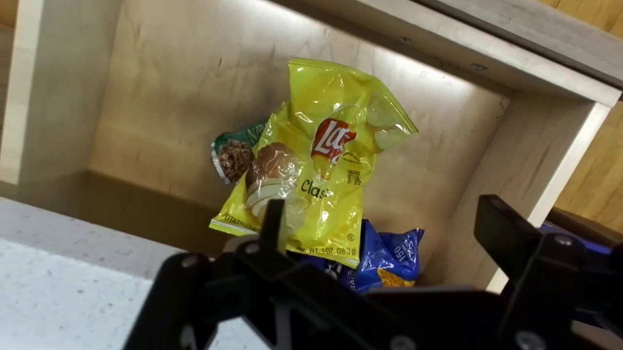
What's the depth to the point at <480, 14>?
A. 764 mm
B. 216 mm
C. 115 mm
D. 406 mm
B
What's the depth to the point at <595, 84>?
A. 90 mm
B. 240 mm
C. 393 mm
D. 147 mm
B
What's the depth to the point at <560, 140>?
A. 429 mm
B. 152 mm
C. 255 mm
C
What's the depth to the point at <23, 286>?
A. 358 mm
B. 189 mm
B
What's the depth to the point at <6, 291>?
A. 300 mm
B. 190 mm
B
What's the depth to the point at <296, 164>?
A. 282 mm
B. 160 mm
A
